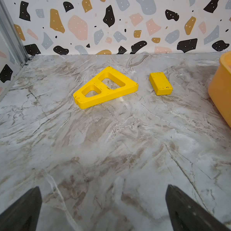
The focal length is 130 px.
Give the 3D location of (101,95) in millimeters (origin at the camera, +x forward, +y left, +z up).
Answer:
(254, 28, 36)

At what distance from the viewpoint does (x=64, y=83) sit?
30.2cm

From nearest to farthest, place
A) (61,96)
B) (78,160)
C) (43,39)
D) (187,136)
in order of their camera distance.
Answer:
(78,160) → (187,136) → (61,96) → (43,39)

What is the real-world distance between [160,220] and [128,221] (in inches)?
1.38

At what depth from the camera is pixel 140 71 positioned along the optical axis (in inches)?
13.24

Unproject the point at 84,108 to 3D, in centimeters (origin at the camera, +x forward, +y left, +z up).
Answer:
(24.9, 6.1, 1.3)

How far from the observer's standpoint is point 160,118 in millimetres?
241

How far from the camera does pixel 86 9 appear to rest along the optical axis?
1.153 ft

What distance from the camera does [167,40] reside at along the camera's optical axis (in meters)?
0.42

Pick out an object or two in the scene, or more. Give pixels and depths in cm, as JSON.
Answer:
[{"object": "small yellow block", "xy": [160, 82], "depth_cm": 28.3}]

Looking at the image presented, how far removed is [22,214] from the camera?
0.221 feet

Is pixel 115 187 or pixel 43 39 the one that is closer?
pixel 115 187

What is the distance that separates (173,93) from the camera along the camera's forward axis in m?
0.28

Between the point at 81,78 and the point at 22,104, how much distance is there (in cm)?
13.9

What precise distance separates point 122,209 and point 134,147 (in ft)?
0.26

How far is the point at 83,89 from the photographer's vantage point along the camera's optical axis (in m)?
0.27

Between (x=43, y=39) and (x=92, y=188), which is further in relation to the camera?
(x=43, y=39)

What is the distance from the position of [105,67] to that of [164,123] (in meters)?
0.21
